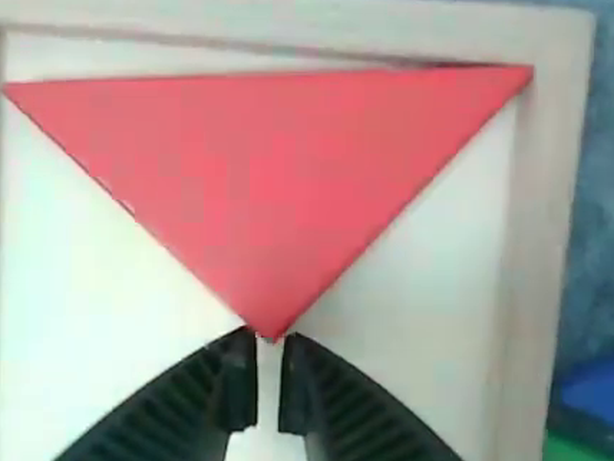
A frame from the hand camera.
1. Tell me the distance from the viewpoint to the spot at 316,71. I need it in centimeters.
Its depth is about 12.7 cm.
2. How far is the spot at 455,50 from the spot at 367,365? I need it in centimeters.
It comes to 6.4 cm.
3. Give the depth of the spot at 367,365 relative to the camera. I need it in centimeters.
The camera is 13.4 cm from the spot at 367,365.
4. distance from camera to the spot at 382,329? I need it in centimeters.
Roughly 13.3 cm.
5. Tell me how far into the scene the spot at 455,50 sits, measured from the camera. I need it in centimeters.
Close to 12.2 cm.
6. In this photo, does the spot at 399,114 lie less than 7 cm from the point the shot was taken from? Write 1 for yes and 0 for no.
0
